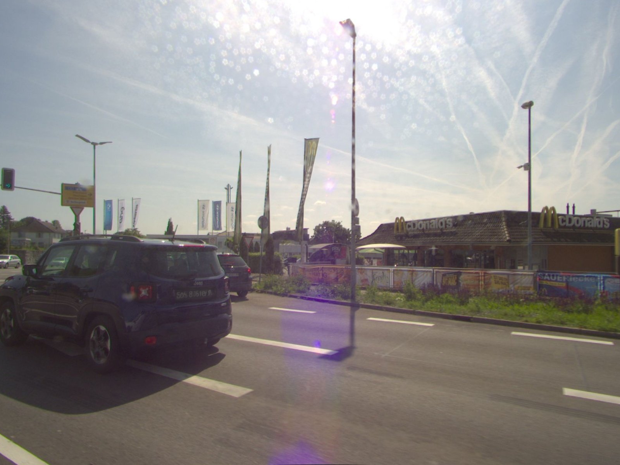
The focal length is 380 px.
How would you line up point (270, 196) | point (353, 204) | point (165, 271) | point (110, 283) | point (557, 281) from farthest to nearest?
point (270, 196) > point (557, 281) > point (353, 204) > point (110, 283) > point (165, 271)

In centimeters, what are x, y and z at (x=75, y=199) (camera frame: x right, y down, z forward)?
(-1637, -221, 2707)

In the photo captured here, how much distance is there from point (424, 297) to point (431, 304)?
48 cm

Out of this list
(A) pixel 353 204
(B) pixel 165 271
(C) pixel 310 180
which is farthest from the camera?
(C) pixel 310 180

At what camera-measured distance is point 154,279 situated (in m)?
4.35

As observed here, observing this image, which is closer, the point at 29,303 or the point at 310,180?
the point at 29,303

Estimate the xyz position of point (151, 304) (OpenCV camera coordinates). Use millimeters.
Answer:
(-1751, 769, 4243)

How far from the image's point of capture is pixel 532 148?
51.6ft

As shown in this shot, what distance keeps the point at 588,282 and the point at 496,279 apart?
308 cm

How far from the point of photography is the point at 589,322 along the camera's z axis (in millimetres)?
7226

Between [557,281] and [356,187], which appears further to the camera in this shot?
[557,281]

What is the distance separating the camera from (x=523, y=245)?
62.5 ft

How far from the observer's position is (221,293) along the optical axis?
16.6 feet

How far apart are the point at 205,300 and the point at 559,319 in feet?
23.1

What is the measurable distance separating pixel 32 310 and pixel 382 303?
7941 mm

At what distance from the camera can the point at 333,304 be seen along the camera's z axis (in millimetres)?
11346

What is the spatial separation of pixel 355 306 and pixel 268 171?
59.2ft

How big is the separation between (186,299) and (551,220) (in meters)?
22.4

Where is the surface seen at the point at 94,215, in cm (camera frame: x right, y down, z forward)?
(-1419, -107, 2550)

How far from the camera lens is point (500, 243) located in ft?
62.1

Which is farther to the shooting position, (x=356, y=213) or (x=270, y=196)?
(x=270, y=196)

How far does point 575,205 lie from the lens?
1328 inches

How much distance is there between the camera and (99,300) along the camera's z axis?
15.3 ft
